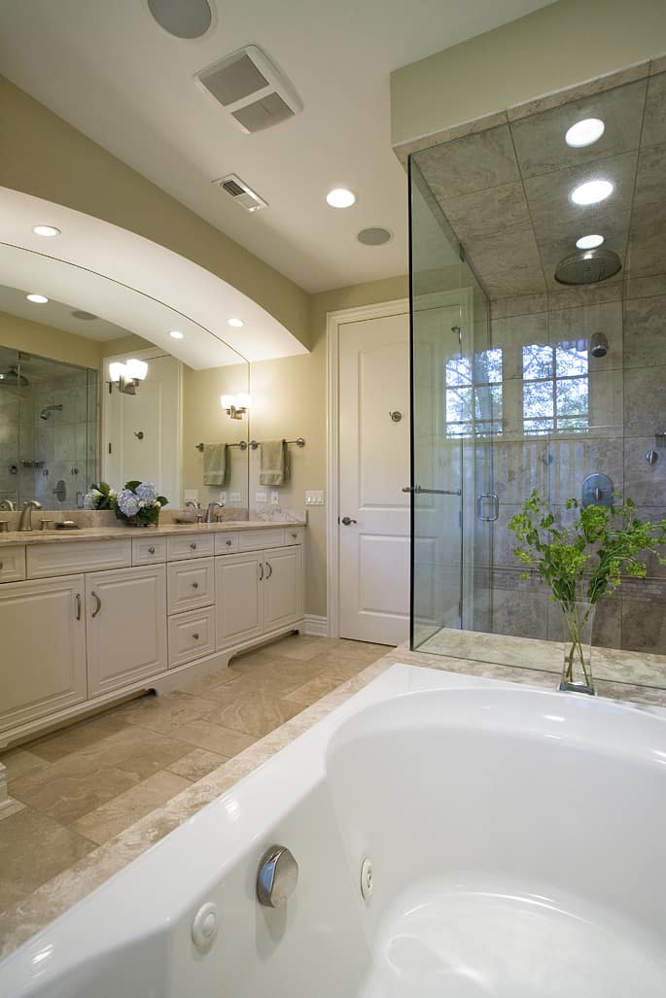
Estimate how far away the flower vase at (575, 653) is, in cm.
138.0
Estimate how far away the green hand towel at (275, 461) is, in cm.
399.0
